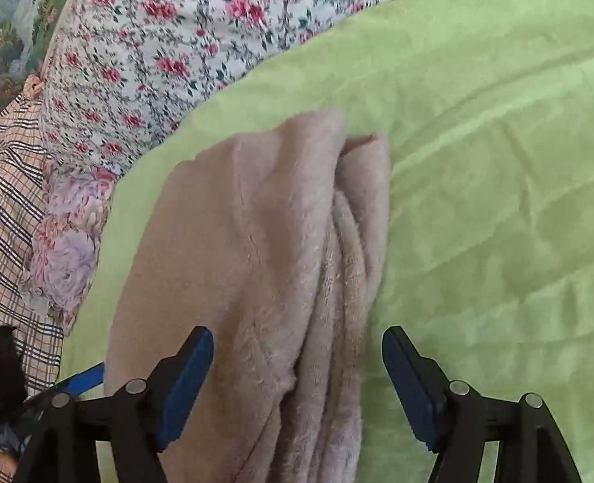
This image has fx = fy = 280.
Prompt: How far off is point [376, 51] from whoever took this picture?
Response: 0.217 meters.

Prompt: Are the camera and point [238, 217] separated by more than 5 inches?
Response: Yes.

